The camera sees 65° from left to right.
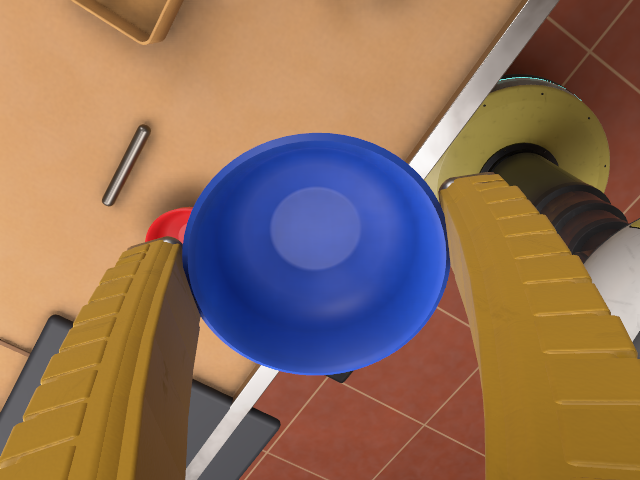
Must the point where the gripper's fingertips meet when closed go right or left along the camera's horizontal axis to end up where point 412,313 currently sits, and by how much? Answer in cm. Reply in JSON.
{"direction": "right", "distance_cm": 3.3}

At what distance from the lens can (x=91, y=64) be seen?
585 mm

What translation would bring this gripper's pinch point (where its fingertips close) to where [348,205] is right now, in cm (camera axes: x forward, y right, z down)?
(1.9, 1.2, -1.6)

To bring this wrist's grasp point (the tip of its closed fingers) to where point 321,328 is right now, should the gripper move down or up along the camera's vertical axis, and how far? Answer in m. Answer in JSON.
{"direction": "down", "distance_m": 0.030}

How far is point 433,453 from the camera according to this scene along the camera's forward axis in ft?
6.274

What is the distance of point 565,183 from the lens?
0.938 meters

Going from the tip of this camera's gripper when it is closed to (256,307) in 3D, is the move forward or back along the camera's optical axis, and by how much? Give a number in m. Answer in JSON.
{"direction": "forward", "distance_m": 0.020}

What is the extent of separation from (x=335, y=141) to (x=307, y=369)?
0.081 metres

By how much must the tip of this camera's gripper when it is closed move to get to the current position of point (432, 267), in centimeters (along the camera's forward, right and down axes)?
(-0.1, 3.9, 0.6)

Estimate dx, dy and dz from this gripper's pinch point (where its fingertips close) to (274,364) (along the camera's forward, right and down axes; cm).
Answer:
(0.7, -1.4, 4.0)

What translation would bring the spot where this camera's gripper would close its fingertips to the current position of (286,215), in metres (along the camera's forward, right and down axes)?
(0.020, -0.011, -0.012)

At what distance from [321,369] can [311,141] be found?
0.081 m

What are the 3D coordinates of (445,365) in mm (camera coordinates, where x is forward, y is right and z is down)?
(1746, 434, 434)

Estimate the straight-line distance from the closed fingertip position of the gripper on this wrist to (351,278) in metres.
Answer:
0.032

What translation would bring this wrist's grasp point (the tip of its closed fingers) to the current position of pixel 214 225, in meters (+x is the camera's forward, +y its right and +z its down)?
(0.001, -0.034, -0.008)

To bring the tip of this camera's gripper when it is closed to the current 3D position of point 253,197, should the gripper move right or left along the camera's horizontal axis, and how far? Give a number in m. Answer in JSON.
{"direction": "left", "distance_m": 0.022}

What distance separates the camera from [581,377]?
7.2 centimetres

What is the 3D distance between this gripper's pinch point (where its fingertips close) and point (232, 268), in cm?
3.6

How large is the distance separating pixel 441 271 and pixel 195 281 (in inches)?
3.13

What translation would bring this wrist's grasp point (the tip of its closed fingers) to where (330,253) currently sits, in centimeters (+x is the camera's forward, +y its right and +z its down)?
(2.6, 0.5, 0.2)
